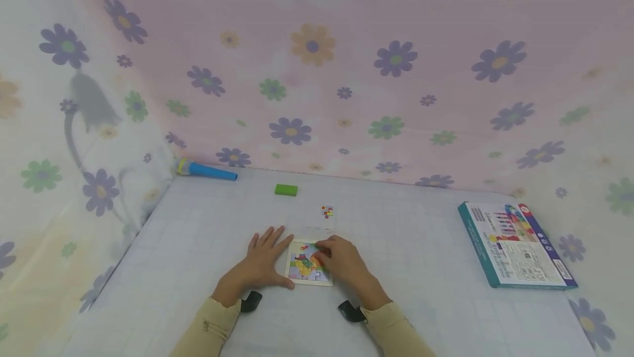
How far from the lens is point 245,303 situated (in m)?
0.45

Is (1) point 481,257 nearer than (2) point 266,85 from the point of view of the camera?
No

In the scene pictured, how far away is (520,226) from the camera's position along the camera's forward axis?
578 millimetres

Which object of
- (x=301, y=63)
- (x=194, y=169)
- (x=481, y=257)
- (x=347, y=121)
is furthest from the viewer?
(x=194, y=169)

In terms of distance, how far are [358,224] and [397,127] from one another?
0.28m

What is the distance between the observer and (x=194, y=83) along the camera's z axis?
463 mm

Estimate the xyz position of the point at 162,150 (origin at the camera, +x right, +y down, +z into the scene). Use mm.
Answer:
(-385, -79, 598)

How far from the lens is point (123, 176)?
1.633 ft

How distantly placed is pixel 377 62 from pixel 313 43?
0.11 metres

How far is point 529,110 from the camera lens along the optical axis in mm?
431

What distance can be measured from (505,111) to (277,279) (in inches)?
22.25

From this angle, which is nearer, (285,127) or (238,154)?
(285,127)

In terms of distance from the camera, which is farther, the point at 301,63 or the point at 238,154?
the point at 238,154

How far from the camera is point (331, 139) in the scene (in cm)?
55.2

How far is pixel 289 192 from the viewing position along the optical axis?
658mm

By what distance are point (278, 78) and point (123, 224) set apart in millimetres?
478

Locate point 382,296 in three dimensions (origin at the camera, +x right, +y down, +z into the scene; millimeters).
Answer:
(131, 242, 430)

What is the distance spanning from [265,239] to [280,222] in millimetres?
68

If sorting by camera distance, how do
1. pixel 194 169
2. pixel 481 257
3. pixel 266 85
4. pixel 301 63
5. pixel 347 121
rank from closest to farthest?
pixel 301 63, pixel 266 85, pixel 347 121, pixel 481 257, pixel 194 169

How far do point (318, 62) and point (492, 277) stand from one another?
612 mm

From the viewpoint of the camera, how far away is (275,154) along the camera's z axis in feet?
2.11

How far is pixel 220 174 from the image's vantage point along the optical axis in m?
0.68

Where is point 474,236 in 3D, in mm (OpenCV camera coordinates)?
(403, 159, 577)
